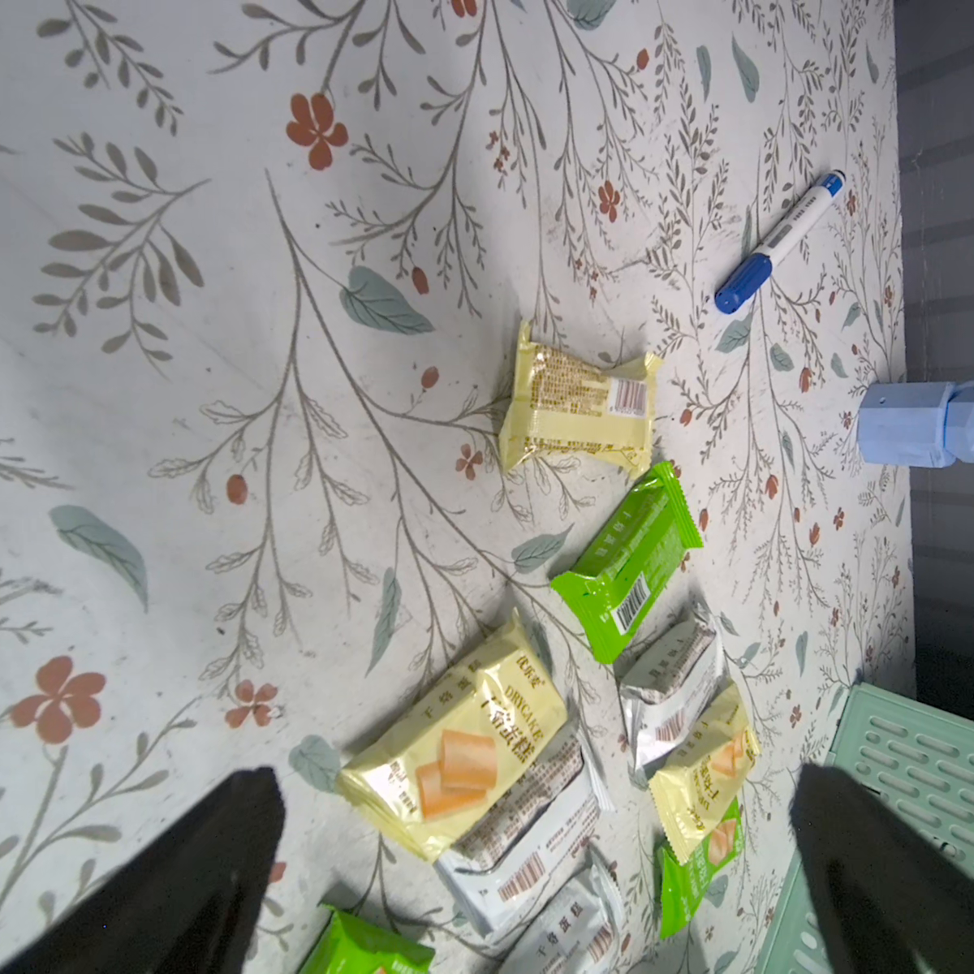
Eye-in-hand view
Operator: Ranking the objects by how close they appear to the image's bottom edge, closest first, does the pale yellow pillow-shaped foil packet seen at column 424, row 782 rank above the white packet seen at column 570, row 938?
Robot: No.
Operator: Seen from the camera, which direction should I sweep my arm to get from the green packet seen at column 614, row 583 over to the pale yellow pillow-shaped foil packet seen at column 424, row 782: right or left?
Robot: Left.
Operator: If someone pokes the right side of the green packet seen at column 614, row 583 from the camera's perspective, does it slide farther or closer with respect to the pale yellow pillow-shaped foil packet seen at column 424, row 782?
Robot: Closer.
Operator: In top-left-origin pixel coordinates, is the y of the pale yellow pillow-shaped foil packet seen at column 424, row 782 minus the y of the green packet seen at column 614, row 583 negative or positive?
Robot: Positive.
